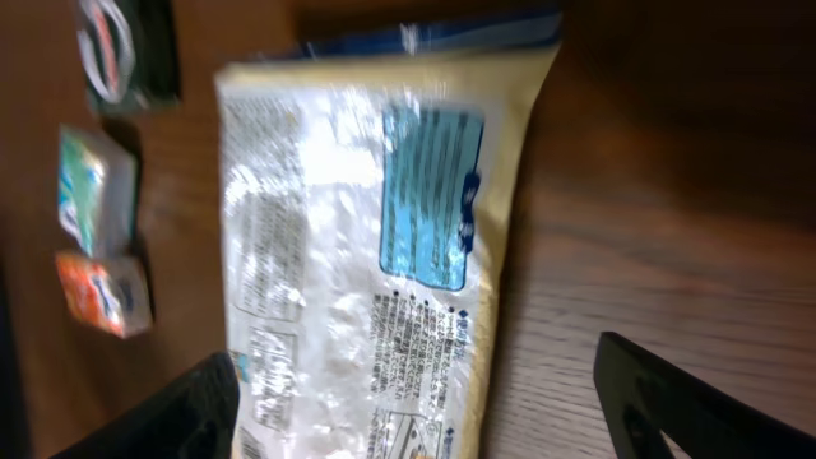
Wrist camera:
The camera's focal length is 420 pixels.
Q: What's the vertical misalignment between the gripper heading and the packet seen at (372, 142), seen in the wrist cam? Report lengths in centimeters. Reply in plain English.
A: The end-effector-frame vertical offset from the gripper line to the packet seen at (372, 142) comes out to 4.1 centimeters up.
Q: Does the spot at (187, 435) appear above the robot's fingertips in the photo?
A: No.
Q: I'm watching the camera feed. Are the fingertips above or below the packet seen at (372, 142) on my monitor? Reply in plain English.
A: In the shot, the fingertips are below the packet seen at (372, 142).
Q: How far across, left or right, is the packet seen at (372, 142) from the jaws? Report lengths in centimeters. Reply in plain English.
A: The lateral offset of the packet seen at (372, 142) from the gripper fingertips is 1.0 centimeters left.
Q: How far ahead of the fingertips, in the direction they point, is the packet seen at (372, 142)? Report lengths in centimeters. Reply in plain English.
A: The approach depth from the fingertips to the packet seen at (372, 142) is about 6.2 centimeters.
